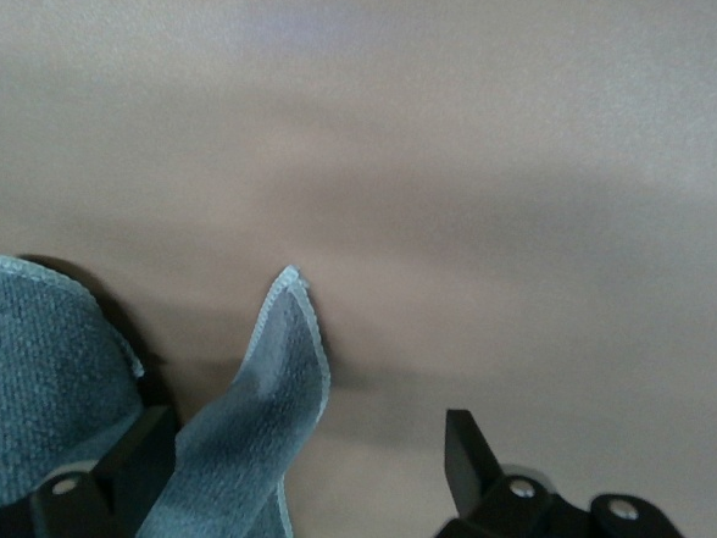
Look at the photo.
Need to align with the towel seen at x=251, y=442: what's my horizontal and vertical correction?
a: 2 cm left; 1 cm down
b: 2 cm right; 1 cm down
a
